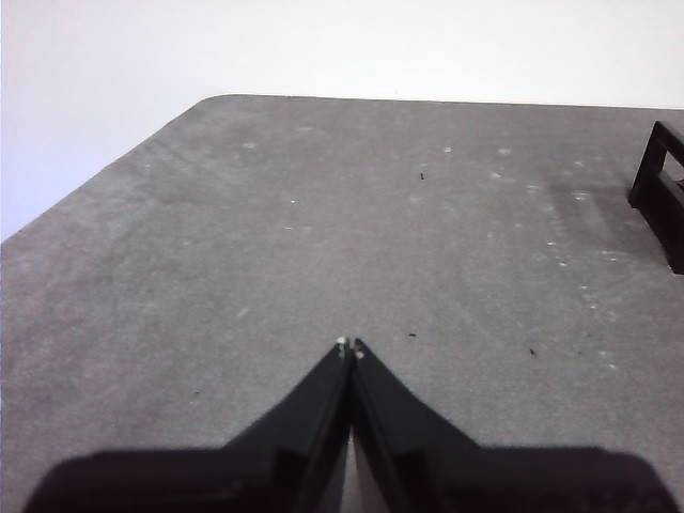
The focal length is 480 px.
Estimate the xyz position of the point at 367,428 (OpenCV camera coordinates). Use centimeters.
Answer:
(0.3, 3.4, 9.6)

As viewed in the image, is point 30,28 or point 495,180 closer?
point 495,180

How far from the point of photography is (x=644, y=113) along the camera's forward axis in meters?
0.690

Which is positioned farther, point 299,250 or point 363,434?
point 299,250

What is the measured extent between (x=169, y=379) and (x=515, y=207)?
0.336 m

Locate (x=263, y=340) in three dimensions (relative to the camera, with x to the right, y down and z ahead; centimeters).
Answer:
(-5.5, 5.3, 30.8)

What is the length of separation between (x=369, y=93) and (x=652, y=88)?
41.4 cm

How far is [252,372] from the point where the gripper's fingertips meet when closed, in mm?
169

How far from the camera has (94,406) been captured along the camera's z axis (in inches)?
10.41

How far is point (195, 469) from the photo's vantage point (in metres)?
0.054

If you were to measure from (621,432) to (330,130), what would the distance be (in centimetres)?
48.6

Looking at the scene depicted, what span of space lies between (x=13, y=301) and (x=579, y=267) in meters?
0.413

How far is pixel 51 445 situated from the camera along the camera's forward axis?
0.805 ft

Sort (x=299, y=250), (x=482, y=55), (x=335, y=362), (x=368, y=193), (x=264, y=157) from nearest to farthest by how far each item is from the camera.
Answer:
1. (x=335, y=362)
2. (x=299, y=250)
3. (x=368, y=193)
4. (x=264, y=157)
5. (x=482, y=55)

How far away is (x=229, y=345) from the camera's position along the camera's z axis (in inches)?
11.93

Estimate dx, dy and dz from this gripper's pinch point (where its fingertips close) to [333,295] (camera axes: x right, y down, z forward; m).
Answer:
(-0.011, 0.001, 0.214)

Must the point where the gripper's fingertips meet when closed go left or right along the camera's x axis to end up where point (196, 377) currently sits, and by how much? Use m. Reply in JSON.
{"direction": "left", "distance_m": 0.089}

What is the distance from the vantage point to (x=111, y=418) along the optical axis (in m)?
0.259

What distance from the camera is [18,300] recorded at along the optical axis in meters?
0.338

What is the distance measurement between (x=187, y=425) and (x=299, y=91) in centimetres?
59.5

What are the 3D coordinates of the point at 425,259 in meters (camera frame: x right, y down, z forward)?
(0.060, 0.002, 0.385)

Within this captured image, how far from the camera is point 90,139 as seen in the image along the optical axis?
2.641 feet

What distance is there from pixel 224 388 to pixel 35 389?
0.105 meters

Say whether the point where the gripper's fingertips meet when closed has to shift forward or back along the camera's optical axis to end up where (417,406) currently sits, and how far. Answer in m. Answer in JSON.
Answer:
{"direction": "back", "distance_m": 0.040}

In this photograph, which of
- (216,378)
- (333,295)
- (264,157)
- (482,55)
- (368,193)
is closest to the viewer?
(216,378)

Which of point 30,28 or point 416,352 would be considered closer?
point 416,352

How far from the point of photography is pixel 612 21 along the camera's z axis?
26.22 inches
